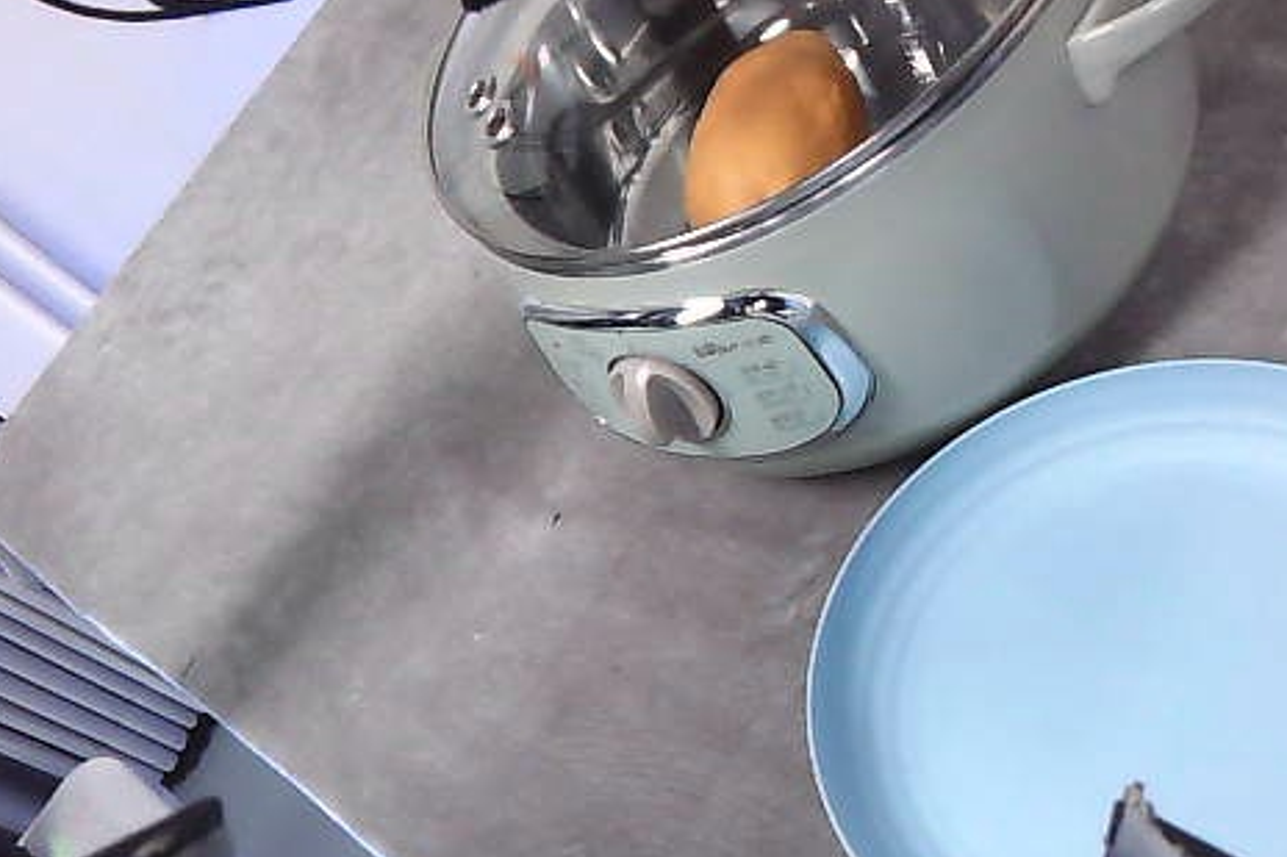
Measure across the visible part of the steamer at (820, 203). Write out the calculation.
Real span: about 23.9 cm
Opposite edges: (442, 203), (1174, 203)
Span in pixels = 1174 - 442 = 732 px
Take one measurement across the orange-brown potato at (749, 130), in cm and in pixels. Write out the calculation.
Real span: about 6.2 cm
Opposite edges: (686, 167), (849, 74)
Span in pixels = sqrt((849 - 686)^2 + (167 - 74)^2) = 188 px
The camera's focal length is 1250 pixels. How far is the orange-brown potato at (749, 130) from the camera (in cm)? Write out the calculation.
Depth = focal length * real span / span in pixels = 1250 * 6.2 / 188 = 41.2 cm
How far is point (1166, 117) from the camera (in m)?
0.387
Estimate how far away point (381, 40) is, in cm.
80.3
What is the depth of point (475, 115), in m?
0.445
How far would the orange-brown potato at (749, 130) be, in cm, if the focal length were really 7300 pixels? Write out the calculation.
Depth = focal length * real span / span in pixels = 7300 * 6.2 / 188 = 240.7 cm
